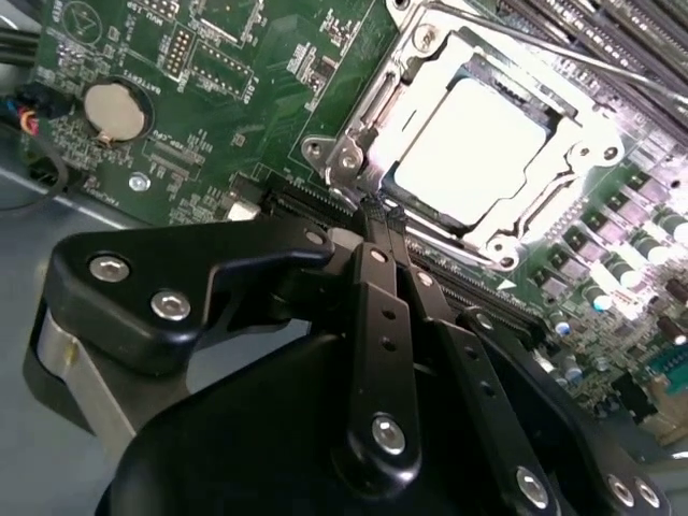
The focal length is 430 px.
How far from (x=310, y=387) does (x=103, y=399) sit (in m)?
0.033

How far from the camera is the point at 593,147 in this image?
15.0cm

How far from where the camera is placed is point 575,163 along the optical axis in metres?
0.153

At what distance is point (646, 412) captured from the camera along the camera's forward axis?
198 mm

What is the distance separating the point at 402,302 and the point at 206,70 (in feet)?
0.343

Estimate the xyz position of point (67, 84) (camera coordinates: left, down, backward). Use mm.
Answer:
(96, -60, -147)

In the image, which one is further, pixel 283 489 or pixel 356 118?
pixel 356 118

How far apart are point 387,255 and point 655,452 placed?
18.3 centimetres

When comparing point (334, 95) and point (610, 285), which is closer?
point (334, 95)

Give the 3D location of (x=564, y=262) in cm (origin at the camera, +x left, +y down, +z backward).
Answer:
(-9.2, 0.3, -17.5)

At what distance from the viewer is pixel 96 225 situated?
0.538ft

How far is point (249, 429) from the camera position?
0.062 m

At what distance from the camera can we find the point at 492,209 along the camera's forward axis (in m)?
0.162

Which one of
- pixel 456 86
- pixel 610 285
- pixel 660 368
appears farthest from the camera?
pixel 660 368

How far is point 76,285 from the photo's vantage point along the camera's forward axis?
0.221 feet

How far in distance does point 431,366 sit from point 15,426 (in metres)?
0.260

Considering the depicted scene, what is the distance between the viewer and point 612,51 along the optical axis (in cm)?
13.7

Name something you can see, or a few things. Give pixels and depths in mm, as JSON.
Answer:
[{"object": "cpu cover", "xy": [354, 134], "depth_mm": 149}, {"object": "thin metal lever rod", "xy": [607, 68], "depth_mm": 139}, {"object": "coin battery", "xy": [116, 112], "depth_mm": 146}]
